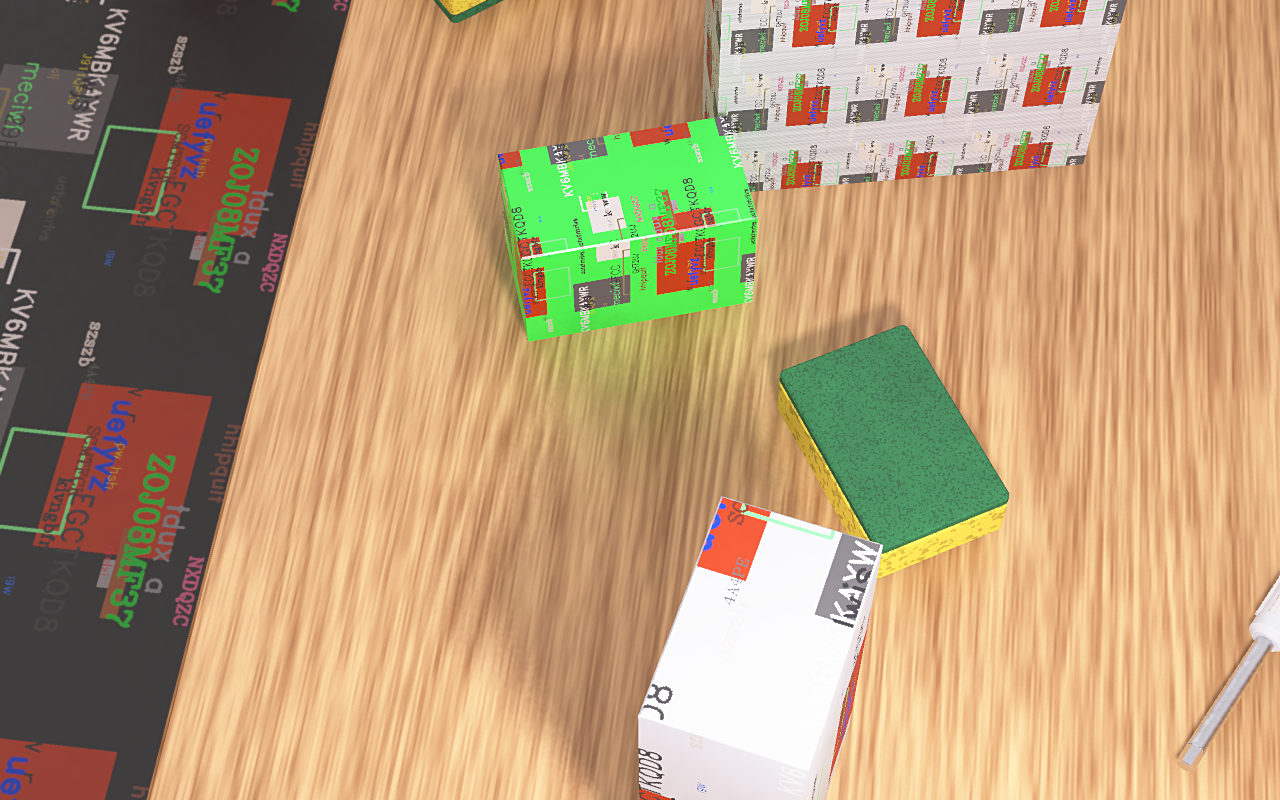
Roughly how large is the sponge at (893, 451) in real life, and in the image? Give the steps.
True size ~ 11.1 cm
Edges: (837, 350), (948, 549)
Size in pixels = sqrt((948 - 837)**2 + (549 - 350)**2) = 228 px
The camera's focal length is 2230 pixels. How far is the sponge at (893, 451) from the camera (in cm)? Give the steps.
Depth = focal length * true size / size in pixels = 2230 * 11.1 / 228 = 108.6 cm
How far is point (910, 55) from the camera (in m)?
1.089
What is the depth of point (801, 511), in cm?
107.1
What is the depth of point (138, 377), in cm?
208.3
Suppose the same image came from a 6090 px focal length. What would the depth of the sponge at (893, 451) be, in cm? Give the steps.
Depth = focal length * true size / size in pixels = 6090 * 11.1 / 228 = 296.5 cm
